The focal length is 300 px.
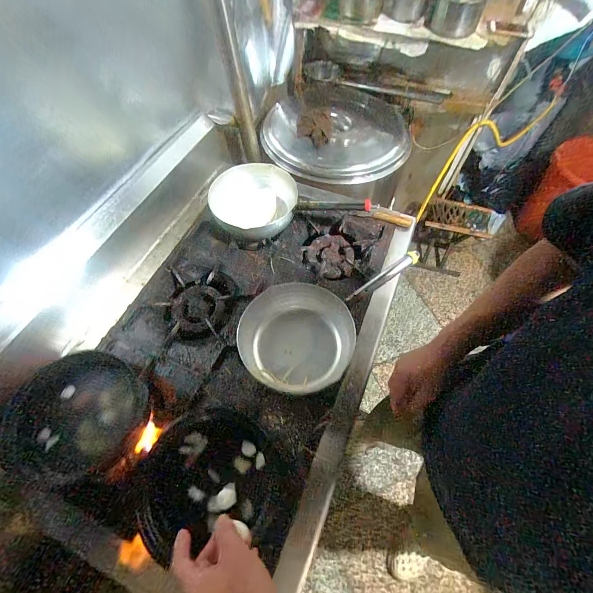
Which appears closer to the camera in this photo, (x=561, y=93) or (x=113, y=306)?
(x=113, y=306)

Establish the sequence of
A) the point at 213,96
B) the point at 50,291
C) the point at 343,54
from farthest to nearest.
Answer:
the point at 343,54 → the point at 213,96 → the point at 50,291

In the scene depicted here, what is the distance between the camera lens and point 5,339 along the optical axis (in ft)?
2.076

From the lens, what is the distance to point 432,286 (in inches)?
65.88

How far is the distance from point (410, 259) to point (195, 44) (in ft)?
2.832

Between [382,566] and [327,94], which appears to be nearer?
[382,566]

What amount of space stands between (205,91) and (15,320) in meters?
0.840

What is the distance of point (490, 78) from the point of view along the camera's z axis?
3.679ft

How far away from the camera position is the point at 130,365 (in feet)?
2.175

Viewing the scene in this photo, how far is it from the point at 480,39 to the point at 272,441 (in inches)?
57.62

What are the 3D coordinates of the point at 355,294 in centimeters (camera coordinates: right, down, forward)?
(13.0, -0.5, 65.6)

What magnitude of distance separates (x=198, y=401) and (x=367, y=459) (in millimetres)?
925

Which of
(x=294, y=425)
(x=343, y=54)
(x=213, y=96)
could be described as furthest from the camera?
(x=343, y=54)

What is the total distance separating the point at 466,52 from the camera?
1.091 meters

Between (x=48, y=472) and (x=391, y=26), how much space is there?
1672 millimetres

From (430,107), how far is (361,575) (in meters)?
1.826

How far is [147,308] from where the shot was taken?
2.467 feet

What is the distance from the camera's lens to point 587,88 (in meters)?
1.657

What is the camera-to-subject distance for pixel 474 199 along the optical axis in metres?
1.874

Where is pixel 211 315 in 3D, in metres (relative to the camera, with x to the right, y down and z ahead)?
(-0.212, 0.047, 0.744)

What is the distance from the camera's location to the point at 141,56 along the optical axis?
0.950m

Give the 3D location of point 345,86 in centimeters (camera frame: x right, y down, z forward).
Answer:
(21.7, -92.5, 131.2)

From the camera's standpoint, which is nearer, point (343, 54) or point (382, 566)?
point (382, 566)
